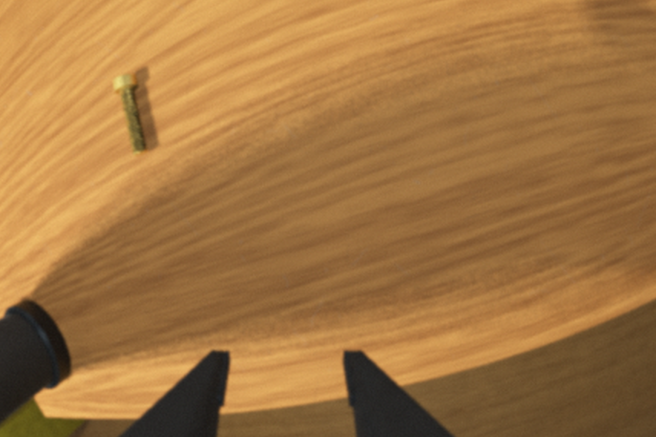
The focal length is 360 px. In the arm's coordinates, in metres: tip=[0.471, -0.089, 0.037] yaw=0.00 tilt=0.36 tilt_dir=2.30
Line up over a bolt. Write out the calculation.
Bolt: pixel (132, 111)
Where the gripper would land: (327, 267)
Gap right in the picture ≈ -0.117 m
Gap up in the picture ≈ 0.092 m
Picture right, in the arm's axes = (cos(yaw), sin(yaw)) = (cos(0.00), sin(0.00)) = (1.000, 0.000)
Picture up, in the arm's axes = (-sin(yaw), cos(yaw)) = (0.000, 1.000)
Move = gap right × picture right + gap up × picture up = -0.117 × (1.000, 0.000) + 0.092 × (0.000, 1.000) = (-0.117, 0.092) m
Target = tip + move = (0.471, -0.089) + (-0.117, 0.092) = (0.354, 0.003) m
Length of the move = √((-0.117)² + 0.092²) = 0.149 m
Lined up already (within 0.02 m)? 0.149 ≥ 0.02, so no
